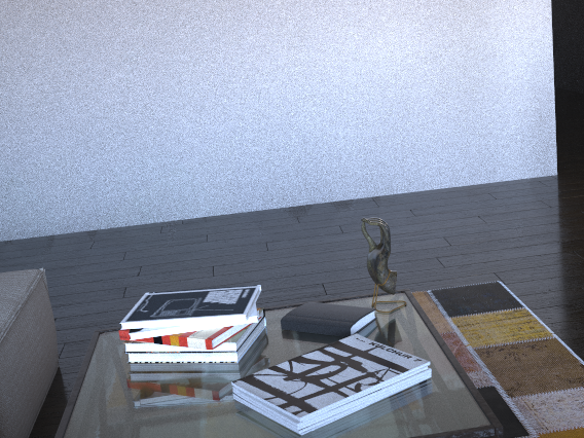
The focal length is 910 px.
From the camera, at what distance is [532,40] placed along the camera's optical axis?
4.99 metres

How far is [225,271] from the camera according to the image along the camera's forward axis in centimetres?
399

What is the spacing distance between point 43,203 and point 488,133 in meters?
2.47

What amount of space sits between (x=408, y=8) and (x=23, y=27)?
201 cm

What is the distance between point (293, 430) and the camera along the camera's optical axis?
5.13 ft

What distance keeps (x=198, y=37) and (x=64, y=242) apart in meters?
1.28

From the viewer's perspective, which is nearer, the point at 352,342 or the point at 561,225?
the point at 352,342

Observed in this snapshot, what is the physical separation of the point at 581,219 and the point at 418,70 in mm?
1313

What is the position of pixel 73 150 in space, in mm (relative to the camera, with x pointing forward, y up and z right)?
(4932, 363, -1154)

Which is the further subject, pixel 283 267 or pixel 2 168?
pixel 2 168

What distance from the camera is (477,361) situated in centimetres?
273

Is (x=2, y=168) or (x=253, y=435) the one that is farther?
(x=2, y=168)

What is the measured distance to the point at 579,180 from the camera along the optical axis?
498 cm

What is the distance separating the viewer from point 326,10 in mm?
4867

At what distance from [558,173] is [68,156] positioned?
275 centimetres

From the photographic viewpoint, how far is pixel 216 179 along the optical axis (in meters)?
5.03

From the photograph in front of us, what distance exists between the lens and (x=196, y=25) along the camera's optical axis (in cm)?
483

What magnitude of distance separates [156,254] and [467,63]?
2.00 m

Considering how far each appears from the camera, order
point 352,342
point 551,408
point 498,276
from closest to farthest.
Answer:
1. point 352,342
2. point 551,408
3. point 498,276

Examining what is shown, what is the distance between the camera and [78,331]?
3442 mm

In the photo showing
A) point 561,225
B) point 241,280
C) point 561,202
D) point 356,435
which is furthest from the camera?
point 561,202

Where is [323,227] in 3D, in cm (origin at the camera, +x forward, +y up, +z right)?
(456, -4, 16)

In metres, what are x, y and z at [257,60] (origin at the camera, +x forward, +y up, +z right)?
(4.90, 0.85, -0.18)
